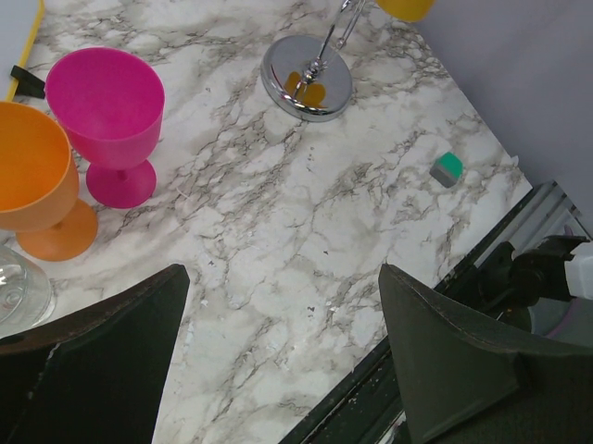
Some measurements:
Point (30, 82) or point (414, 131), farther from camera?
Answer:
The more distant is point (414, 131).
For this image, is the camera closer to point (460, 260) or not, when compared with point (424, 296)?
Answer:
no
Quick one: depth of point (270, 92)?
Answer:
53.5 centimetres.
Need the closer of point (432, 189) and point (328, 289) to the camera.
Answer:
It's point (328, 289).
